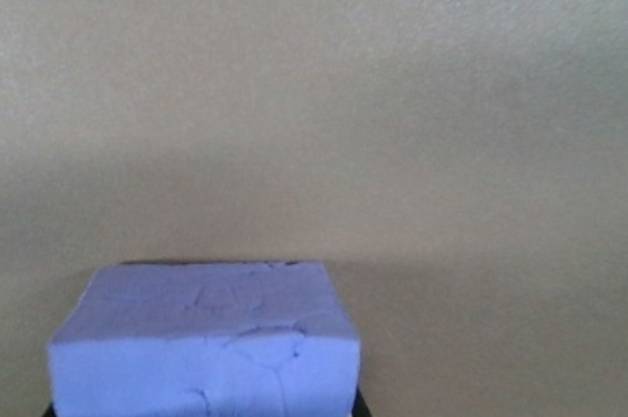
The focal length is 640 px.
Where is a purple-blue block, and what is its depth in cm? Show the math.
Pixel: (206, 378)
Endpoints: (55, 404), (352, 404)
Span in pixels = 352 - 55 = 297 px
Real span: about 5.8 cm
Distance from the camera = focal length * real span / span in pixels = 640 * 5.8 / 297 = 12.5 cm
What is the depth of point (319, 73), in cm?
17.7
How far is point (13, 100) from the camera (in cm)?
18.0
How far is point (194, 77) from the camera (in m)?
0.178
